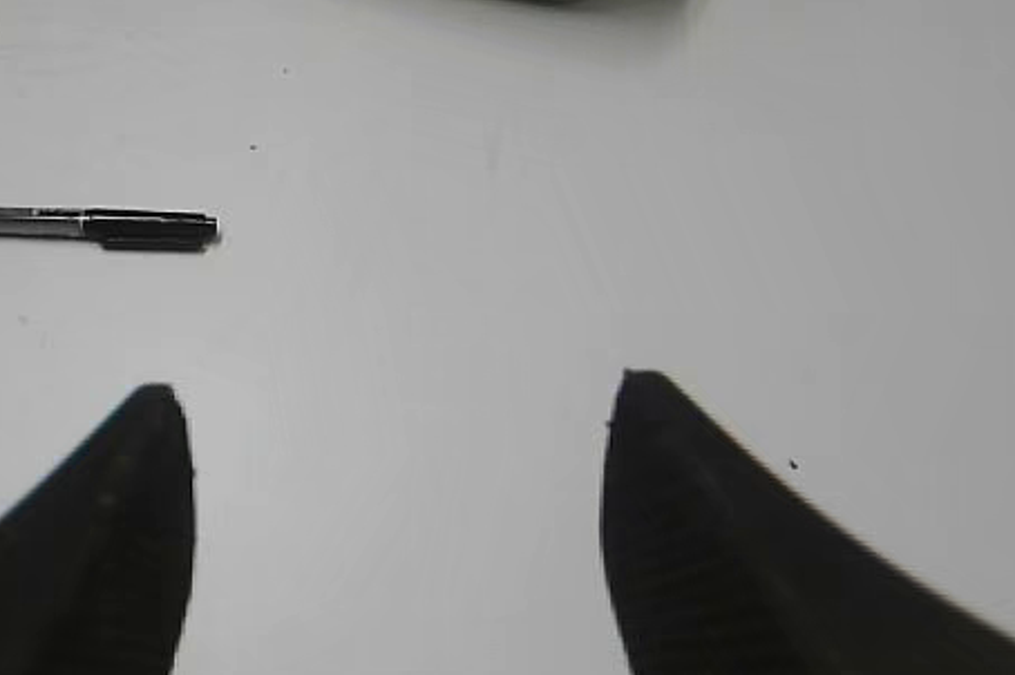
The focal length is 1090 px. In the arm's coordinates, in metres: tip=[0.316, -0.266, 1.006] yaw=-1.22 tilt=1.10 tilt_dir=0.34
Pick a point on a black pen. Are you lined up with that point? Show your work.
Black pen: at (121, 231)
Where the gripper would land if it went straight down: below the picture
Error right in the picture ~ -0.095 m
Error up in the picture ~ 0.202 m
Picture right, in the arm's axes = (cos(yaw), sin(yaw)) = (cos(-1.22), sin(-1.22)) = (0.344, -0.939)
Picture up, in the arm's axes = (-sin(yaw), cos(yaw)) = (0.939, 0.344)
Move = error right * picture right + error up * picture up = -0.095 * (0.344, -0.939) + 0.202 * (0.939, 0.344) = (0.157, 0.159) m
Goal = tip + move = (0.316, -0.266) + (0.157, 0.159) = (0.473, -0.107) m
Length of the move = sqrt(0.157**2 + 0.159**2) = 0.223 m
Lined up (within 0.02 m)? 0.223 >= 0.02, so no
